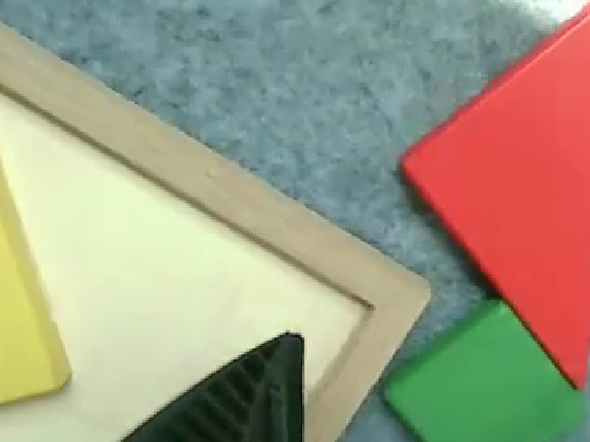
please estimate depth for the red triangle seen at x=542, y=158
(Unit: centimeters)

15.0 centimeters

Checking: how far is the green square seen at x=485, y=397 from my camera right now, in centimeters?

16.2 centimeters

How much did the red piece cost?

Can't tell from the photo.

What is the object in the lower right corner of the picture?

A green block.

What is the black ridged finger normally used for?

Gripping objects.

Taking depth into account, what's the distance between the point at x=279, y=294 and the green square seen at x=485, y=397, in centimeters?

5.4 centimeters

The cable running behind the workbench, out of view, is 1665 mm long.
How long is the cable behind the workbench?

The cable behind the workbench is 1665 mm long.

